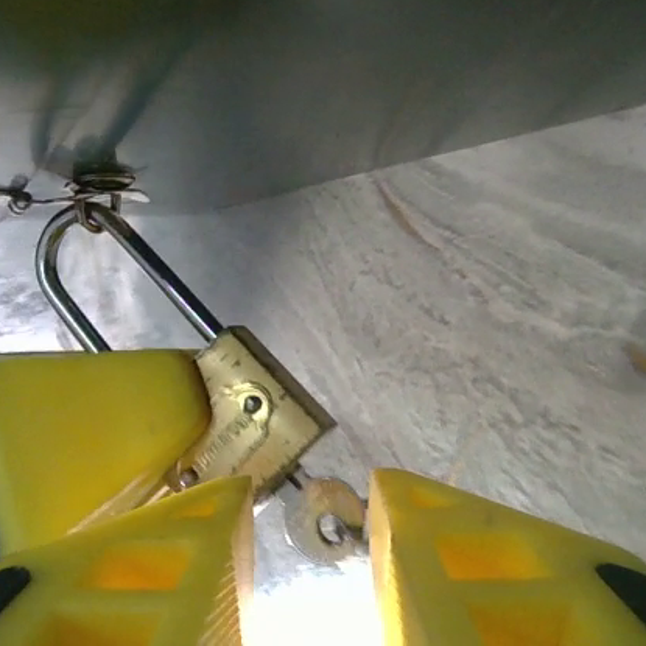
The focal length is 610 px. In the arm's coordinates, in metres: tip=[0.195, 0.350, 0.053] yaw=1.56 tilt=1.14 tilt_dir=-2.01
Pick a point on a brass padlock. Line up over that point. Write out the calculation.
Brass padlock: pixel (249, 421)
Spot straight below the gripper: (495, 459)
Error right in the image ≈ -0.014 m
Error up in the image ≈ 0.010 m
Image right, in the arm's axes = (cos(yaw), sin(yaw)) = (cos(1.56), sin(1.56)) = (0.011, 1.000)
Image up, in the arm's axes = (-sin(yaw), cos(yaw)) = (-1.000, 0.011)
Move = error right × image right + error up × image up = -0.014 × (0.011, 1.000) + 0.010 × (-1.000, 0.011) = (-0.010, -0.014) m
New position = tip + move = (0.195, 0.350) + (-0.010, -0.014) = (0.185, 0.336) m
Distance to move = √((-0.010)² + (-0.014)²) = 0.017 m
Lined up before the move (within 0.02 m)? 0.017 < 0.02, so yes
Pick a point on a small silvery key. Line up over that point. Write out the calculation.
Small silvery key: pixel (327, 516)
Spot straight below the gripper: (495, 459)
Error right in the image ≈ -0.007 m
Error up in the image ≈ -0.006 m
Image right, in the arm's axes = (cos(yaw), sin(yaw)) = (cos(1.56), sin(1.56)) = (0.011, 1.000)
Image up, in the arm's axes = (-sin(yaw), cos(yaw)) = (-1.000, 0.011)
Move = error right × image right + error up × image up = -0.007 × (0.011, 1.000) + (-0.006) × (-1.000, 0.011) = (0.006, -0.007) m
New position = tip + move = (0.195, 0.350) + (0.006, -0.007) = (0.201, 0.343) m
Distance to move = √(0.006² + (-0.007)²) = 0.009 m
Lined up before the move (within 0.02 m)? 0.009 < 0.02, so yes
